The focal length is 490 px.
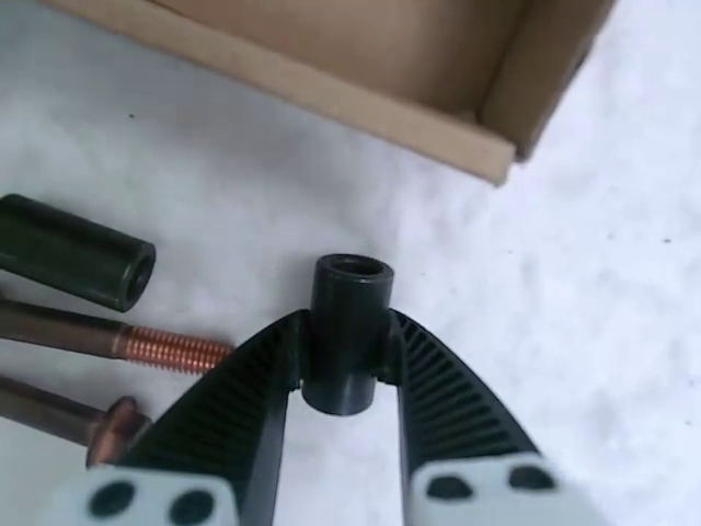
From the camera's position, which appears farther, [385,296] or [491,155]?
[385,296]

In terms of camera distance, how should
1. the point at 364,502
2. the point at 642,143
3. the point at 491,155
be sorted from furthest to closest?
the point at 364,502
the point at 642,143
the point at 491,155

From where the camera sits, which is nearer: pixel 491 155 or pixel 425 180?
pixel 491 155

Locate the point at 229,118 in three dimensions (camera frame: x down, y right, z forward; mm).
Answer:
(-33, -30, 114)

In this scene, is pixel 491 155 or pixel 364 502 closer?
pixel 491 155

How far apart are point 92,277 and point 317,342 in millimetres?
52

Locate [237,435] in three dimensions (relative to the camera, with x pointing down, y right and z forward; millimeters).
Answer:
(30, -21, 85)

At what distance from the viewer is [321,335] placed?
116 millimetres

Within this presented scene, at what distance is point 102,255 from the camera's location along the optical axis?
0.355 ft

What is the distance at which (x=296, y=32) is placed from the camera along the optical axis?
107mm

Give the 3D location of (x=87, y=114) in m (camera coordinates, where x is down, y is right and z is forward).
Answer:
(-0.035, -0.063, 0.115)

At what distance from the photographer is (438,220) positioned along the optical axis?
0.120 m

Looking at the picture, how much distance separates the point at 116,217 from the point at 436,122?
88 mm

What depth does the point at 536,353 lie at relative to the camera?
0.129 metres

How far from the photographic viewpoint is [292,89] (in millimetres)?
69

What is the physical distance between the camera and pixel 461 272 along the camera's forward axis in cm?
12.3

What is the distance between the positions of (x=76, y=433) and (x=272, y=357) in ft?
0.194

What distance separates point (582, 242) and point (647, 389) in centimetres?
4.5

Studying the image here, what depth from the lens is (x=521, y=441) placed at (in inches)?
3.32

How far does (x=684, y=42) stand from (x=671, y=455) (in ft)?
0.348

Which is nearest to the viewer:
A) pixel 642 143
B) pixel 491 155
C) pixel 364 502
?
pixel 491 155

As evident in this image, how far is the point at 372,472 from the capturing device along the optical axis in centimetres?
14.0
